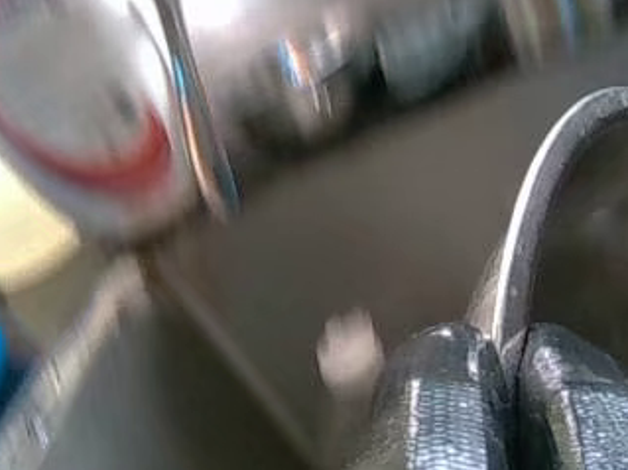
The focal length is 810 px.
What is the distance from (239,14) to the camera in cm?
39.0

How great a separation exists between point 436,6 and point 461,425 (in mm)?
307

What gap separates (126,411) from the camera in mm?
334

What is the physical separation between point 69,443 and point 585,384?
0.265 meters

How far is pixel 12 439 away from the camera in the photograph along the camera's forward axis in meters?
0.283

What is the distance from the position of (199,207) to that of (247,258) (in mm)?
32

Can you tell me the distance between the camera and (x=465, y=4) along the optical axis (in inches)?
13.37

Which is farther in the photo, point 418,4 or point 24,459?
point 418,4

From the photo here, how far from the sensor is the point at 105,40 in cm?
35.9

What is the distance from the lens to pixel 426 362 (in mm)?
78

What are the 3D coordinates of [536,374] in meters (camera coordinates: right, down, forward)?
(0.022, 0.014, 0.077)

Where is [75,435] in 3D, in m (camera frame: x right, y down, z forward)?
(-0.087, 0.075, 0.305)

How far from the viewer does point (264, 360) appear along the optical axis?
0.413 meters

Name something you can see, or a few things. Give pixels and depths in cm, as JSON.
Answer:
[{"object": "white soap bottle", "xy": [42, 81], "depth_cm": 36.5}]

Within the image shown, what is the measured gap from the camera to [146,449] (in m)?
0.333

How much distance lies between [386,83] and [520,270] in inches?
10.67
